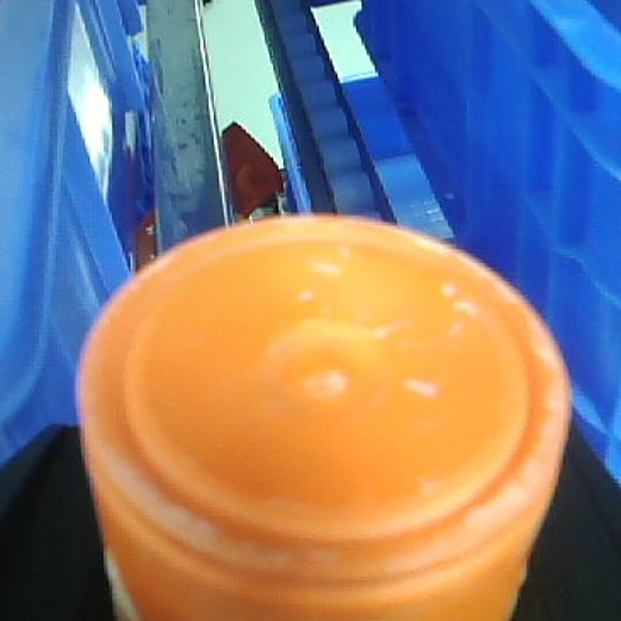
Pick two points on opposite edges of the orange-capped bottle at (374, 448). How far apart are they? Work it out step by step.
Actual size: about 4.5 cm
Edge pixels: (83, 448), (564, 448)
Size in the image = 564 - 83 = 481 px
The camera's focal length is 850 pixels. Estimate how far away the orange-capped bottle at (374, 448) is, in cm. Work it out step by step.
Depth = focal length * actual size / size in the image = 850 * 4.5 / 481 = 8.0 cm
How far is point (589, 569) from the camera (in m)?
0.082
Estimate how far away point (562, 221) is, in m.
0.272
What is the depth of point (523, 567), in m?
0.082
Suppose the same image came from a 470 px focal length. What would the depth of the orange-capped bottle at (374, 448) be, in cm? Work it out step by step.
Depth = focal length * actual size / size in the image = 470 * 4.5 / 481 = 4.4 cm
